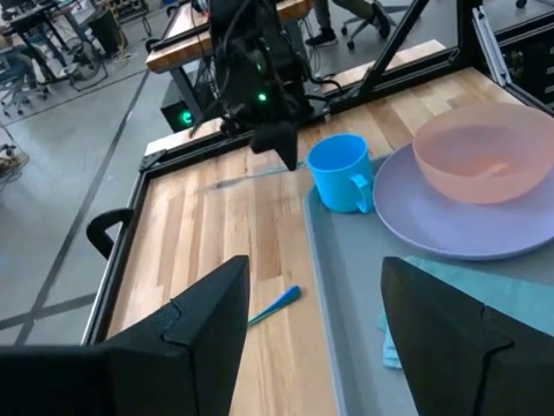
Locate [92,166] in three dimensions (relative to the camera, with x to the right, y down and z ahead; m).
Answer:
(-1.550, -0.345, 3.183)

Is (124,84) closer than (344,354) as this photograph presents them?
No

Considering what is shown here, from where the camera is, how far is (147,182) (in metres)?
0.837

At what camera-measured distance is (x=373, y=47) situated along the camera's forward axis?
3067 millimetres

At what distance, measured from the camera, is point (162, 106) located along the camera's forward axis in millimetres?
2179

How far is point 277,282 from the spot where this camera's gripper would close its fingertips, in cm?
41.1

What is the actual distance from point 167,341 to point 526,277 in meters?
0.441

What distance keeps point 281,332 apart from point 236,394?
0.281 ft

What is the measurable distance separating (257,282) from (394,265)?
0.439 meters

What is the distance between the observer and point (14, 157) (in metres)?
3.826

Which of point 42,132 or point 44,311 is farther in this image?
point 42,132

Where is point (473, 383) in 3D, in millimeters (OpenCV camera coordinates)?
(34, 30, 62)

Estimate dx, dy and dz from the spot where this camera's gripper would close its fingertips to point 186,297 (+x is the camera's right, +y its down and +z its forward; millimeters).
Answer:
(-32, -1, -31)

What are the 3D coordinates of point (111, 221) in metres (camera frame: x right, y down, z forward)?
(-0.312, 0.025, 0.712)

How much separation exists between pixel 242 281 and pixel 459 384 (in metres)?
0.051

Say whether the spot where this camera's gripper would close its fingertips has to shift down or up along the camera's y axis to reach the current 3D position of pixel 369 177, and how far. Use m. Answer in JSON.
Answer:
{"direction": "up", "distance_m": 0.063}

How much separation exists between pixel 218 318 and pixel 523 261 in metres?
0.442

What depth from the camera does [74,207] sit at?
2.766 m

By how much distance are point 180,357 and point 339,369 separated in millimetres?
366

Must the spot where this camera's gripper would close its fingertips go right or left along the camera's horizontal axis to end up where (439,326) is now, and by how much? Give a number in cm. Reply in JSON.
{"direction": "right", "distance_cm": 1.9}

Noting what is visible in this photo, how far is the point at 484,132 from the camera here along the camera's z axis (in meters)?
0.540

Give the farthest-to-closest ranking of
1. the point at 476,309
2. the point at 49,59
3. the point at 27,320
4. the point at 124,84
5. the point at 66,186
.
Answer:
the point at 49,59 → the point at 124,84 → the point at 66,186 → the point at 27,320 → the point at 476,309

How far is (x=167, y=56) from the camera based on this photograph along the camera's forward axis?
1.683 metres

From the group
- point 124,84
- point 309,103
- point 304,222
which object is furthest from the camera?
point 124,84

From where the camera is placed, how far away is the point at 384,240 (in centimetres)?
49.5

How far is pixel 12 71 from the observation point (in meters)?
5.013

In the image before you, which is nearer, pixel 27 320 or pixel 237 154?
pixel 237 154
